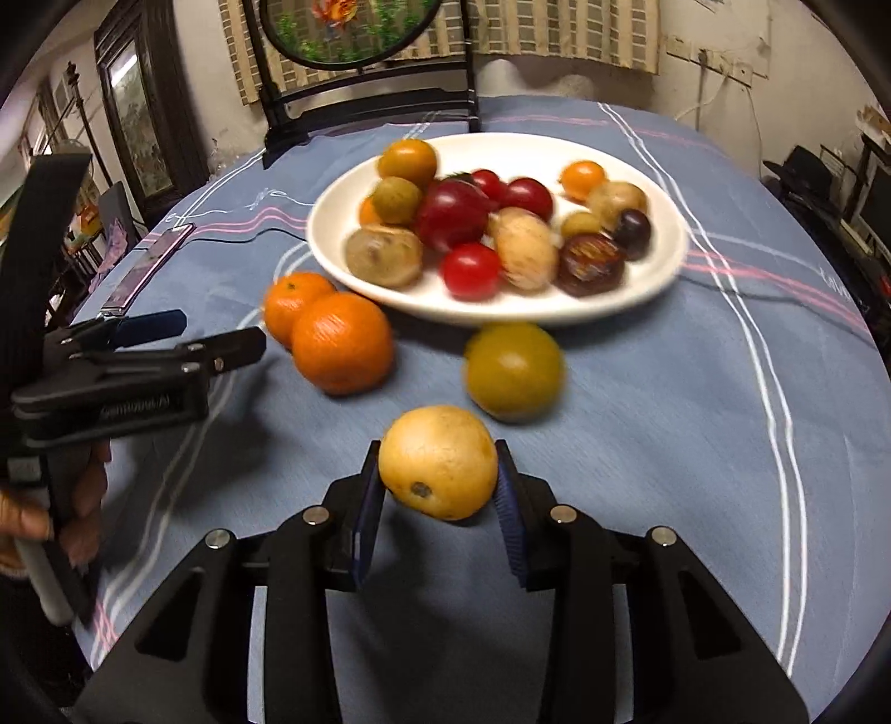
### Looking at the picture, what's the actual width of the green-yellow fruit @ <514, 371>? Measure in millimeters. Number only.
39

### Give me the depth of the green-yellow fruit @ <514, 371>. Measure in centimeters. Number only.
12

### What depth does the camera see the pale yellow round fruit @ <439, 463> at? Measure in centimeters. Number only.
10

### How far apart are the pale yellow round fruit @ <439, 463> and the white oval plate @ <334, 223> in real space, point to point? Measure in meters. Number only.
0.19

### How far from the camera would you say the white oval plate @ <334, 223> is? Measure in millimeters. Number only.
216

